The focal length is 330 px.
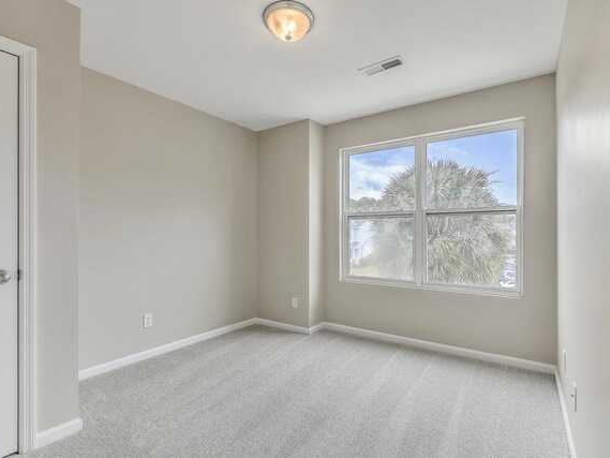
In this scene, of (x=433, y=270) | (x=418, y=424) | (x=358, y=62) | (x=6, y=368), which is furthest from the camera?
(x=433, y=270)

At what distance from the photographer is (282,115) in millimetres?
3769

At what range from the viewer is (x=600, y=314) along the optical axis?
4.00ft

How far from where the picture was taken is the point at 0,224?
5.66 feet

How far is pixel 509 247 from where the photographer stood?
2973mm

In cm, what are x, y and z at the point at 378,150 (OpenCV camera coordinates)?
(86, -90, 379)

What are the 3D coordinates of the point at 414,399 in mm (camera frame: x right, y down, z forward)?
(784, 1221, 2345)

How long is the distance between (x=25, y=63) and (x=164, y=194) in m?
1.60

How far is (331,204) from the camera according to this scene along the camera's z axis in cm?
406

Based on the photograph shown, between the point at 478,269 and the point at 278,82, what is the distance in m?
2.55

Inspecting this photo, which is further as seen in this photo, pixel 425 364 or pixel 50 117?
pixel 425 364

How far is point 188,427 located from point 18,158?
1792 mm

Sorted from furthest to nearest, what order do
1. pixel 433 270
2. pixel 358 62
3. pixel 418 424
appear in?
pixel 433 270 → pixel 358 62 → pixel 418 424

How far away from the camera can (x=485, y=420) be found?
2.07 metres

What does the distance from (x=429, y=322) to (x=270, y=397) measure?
181 centimetres

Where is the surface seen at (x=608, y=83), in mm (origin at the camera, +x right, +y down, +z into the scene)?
(1053, -506, 1124)

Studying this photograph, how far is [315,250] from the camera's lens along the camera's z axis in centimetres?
398

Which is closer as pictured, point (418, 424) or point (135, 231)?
point (418, 424)

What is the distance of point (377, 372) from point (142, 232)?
2.47 meters

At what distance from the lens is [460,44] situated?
7.66 feet

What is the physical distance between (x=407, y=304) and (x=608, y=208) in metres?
2.50

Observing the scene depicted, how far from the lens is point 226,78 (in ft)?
9.46

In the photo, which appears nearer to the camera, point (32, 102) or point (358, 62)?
point (32, 102)
